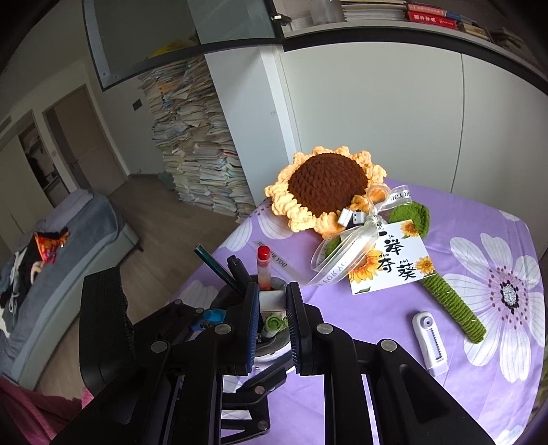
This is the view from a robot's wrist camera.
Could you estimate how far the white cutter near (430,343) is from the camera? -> Close to 150 millimetres.
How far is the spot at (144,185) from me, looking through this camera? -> It's roughly 2322 millimetres from the lens.
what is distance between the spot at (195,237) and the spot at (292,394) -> Estimated: 1184 millimetres.
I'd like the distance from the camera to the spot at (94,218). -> 977 millimetres, roughly.
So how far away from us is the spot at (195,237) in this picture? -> The camera is 1236 millimetres from the spot at (195,237).
